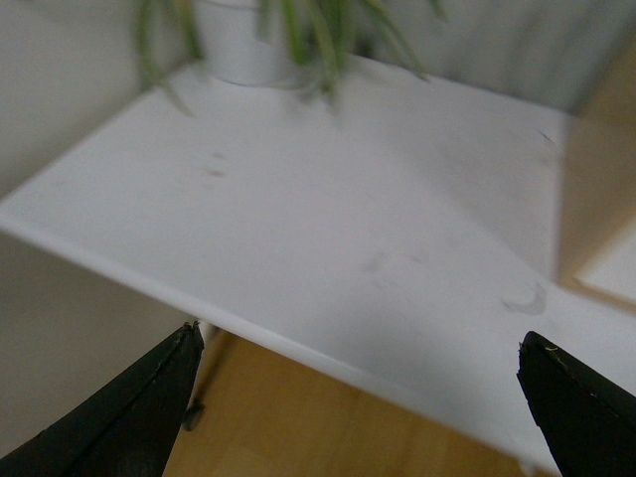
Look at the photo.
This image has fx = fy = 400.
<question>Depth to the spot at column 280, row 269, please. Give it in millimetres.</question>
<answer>351</answer>
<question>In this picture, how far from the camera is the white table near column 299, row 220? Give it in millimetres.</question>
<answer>395</answer>
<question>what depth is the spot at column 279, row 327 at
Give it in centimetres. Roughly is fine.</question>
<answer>31</answer>
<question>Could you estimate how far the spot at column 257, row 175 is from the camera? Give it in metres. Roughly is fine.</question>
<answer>0.44</answer>
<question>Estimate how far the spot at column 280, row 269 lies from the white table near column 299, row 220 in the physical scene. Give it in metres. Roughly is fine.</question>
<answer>0.07</answer>
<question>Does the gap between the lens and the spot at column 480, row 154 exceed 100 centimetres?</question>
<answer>no</answer>
